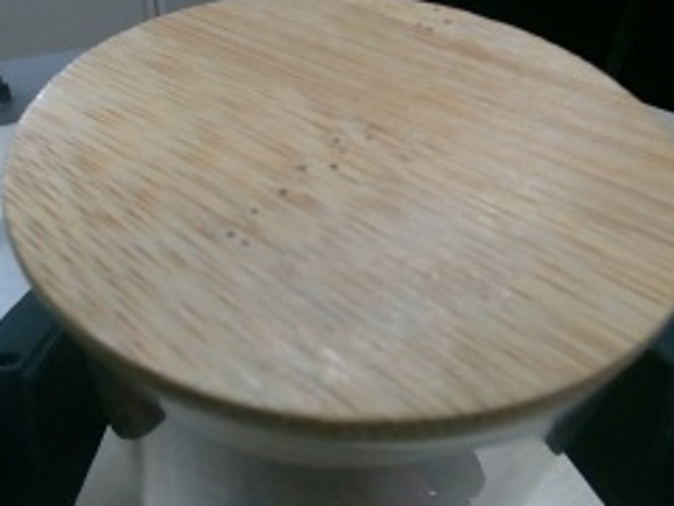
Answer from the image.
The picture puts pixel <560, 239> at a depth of 6.4 centimetres.
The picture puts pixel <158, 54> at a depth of 8.4 centimetres.
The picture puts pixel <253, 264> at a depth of 5.8 centimetres.
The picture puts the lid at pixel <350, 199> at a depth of 6.6 centimetres.
